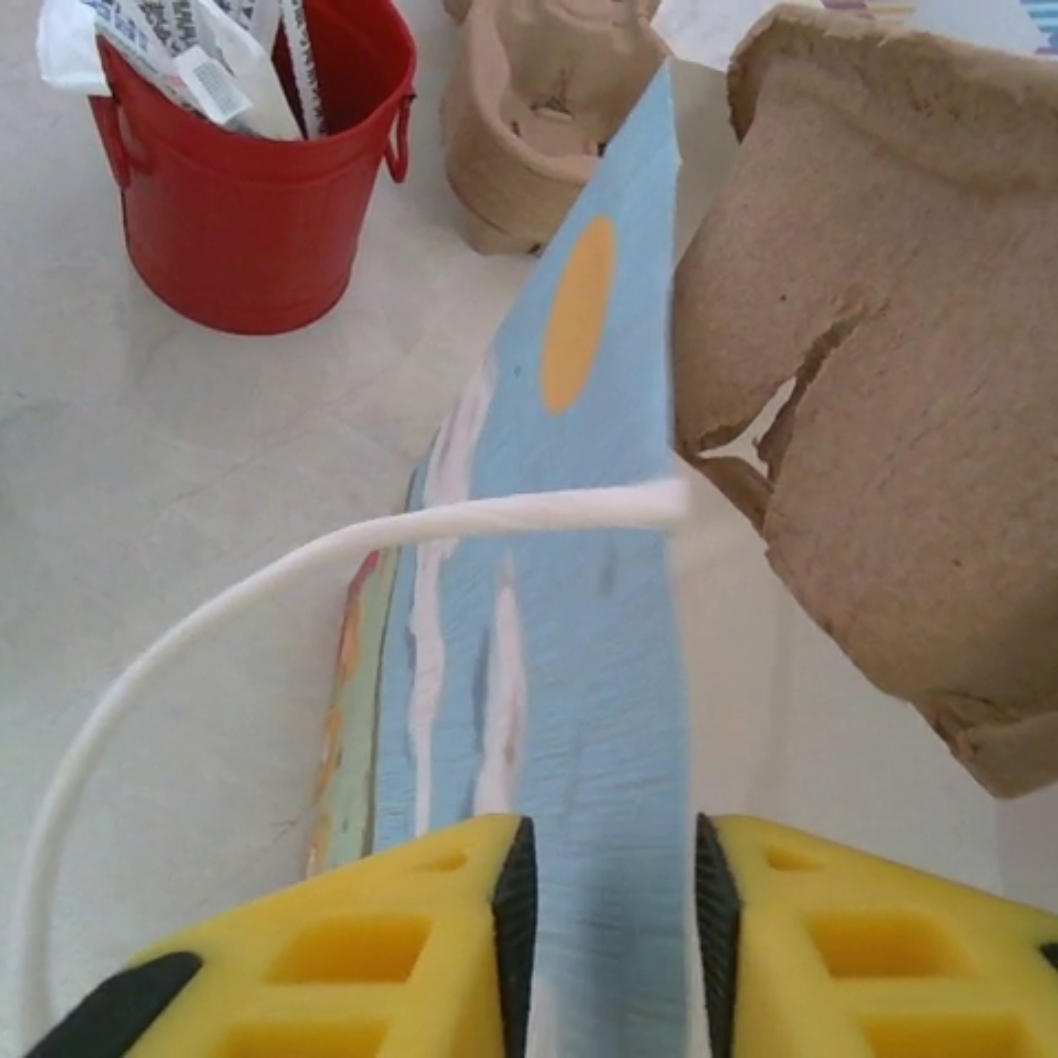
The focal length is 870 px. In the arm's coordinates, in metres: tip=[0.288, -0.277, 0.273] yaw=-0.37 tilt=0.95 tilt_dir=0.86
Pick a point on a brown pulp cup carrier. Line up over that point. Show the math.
Brown pulp cup carrier: at (1030, 318)
Where the gripper would land: (305, 896)
Offset right in the image ≈ 0.014 m
Offset up in the image ≈ 0.041 m
Image right, in the arm's axes = (cos(yaw), sin(yaw)) = (cos(-0.37), sin(-0.37)) = (0.932, -0.362)
Image up, in the arm's axes = (-sin(yaw), cos(yaw)) = (0.362, 0.932)
Move = offset right × image right + offset up × image up = 0.014 × (0.932, -0.362) + 0.041 × (0.362, 0.932) = (0.028, 0.033) m
New position = tip + move = (0.288, -0.277) + (0.028, 0.033) = (0.316, -0.244) m
Distance to move = √(0.028² + 0.033²) = 0.043 m
Already lined up (within 0.02 m)? 0.043 ≥ 0.02, so no
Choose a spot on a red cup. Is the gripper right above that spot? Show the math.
Red cup: at (241, 225)
Where the gripper would land: (305, 896)
Offset right in the image ≈ -0.059 m
Offset up in the image ≈ 0.214 m
Image right, in the arm's axes = (cos(yaw), sin(yaw)) = (cos(-0.37), sin(-0.37)) = (0.932, -0.362)
Image up, in the arm's axes = (-sin(yaw), cos(yaw)) = (0.362, 0.932)
Move = offset right × image right + offset up × image up = -0.059 × (0.932, -0.362) + 0.214 × (0.362, 0.932) = (0.022, 0.221) m
New position = tip + move = (0.288, -0.277) + (0.022, 0.221) = (0.310, -0.056) m
Distance to move = √(0.022² + 0.221²) = 0.222 m
Lined up (within 0.02 m)? 0.222 ≥ 0.02, so no
